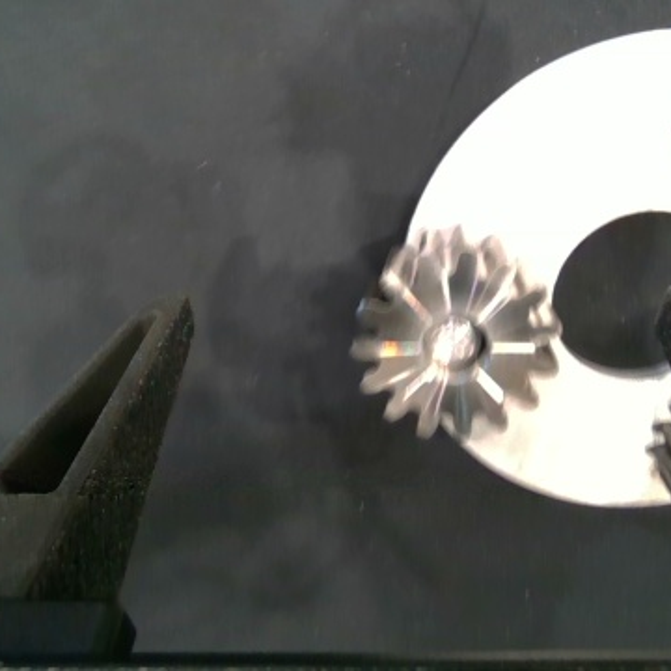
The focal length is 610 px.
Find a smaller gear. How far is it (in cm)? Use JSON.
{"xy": [459, 336], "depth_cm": 14.7}
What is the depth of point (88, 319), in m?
0.20
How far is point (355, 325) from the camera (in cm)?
19.1
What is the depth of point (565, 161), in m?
0.16
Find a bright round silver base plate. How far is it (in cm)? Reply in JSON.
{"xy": [558, 164], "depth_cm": 16.1}
